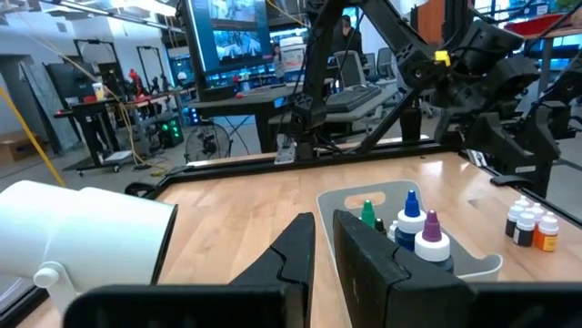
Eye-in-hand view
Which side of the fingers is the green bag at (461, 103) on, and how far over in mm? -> Can't see any green bag
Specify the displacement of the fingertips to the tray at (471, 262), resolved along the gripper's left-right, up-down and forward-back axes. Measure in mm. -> 158 mm to the right, 124 mm down and 133 mm forward
